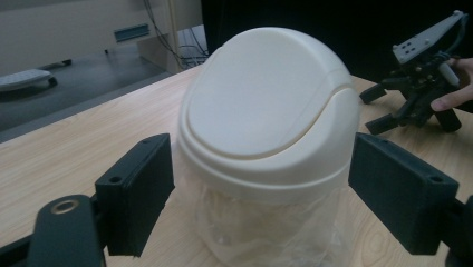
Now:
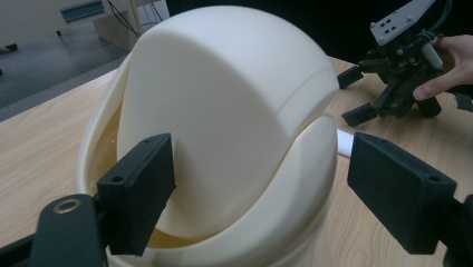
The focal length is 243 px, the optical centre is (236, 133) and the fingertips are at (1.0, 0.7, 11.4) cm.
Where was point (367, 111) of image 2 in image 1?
[388, 121]
